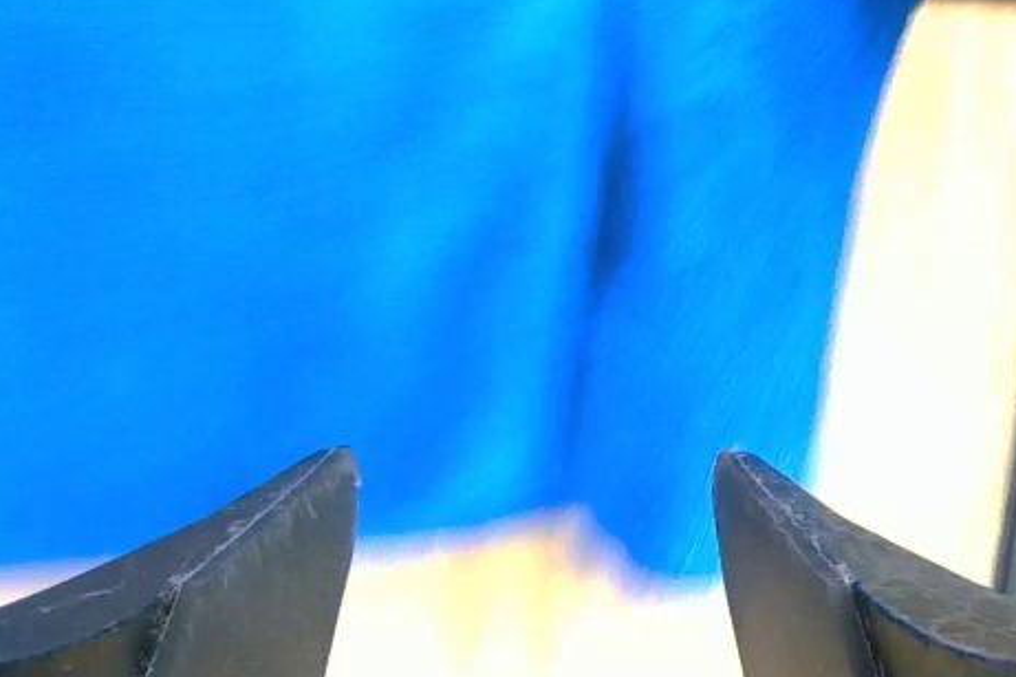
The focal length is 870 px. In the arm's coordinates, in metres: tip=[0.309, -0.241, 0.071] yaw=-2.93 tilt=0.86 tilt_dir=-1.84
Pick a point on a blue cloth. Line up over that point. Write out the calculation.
Blue cloth: pixel (280, 144)
Where the gripper would land: (433, 413)
Gap right in the image ≈ -0.032 m
Gap up in the image ≈ 0.057 m
Image right, in the arm's axes = (cos(yaw), sin(yaw)) = (cos(-2.93), sin(-2.93)) = (-0.978, -0.210)
Image up, in the arm's axes = (-sin(yaw), cos(yaw)) = (0.210, -0.978)
Move = gap right · image right + gap up · image up = -0.032 · (-0.978, -0.210) + 0.057 · (0.210, -0.978) = (0.043, -0.049) m
New position = tip + move = (0.309, -0.241) + (0.043, -0.049) = (0.352, -0.290) m
Length of the move = √(0.043² + (-0.049)²) = 0.065 m
Lined up before the move (within 0.02 m)? 0.065 ≥ 0.02, so no
